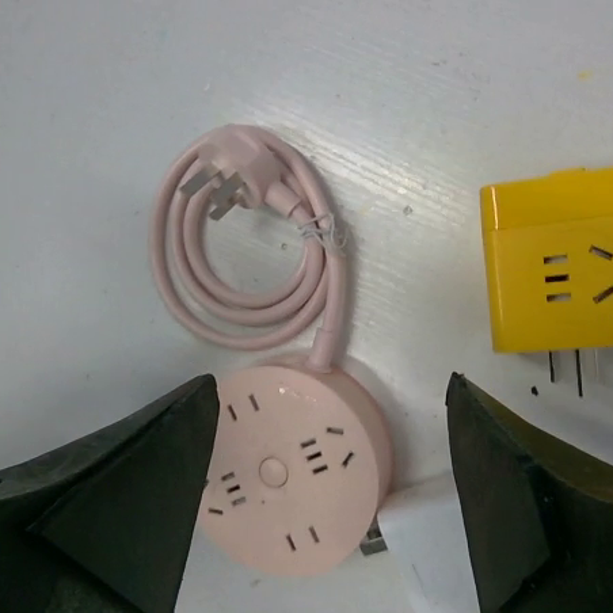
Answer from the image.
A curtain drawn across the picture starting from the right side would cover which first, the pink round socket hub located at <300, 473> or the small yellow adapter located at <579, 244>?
the small yellow adapter
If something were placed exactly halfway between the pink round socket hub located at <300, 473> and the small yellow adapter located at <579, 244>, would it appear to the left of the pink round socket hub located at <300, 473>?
no
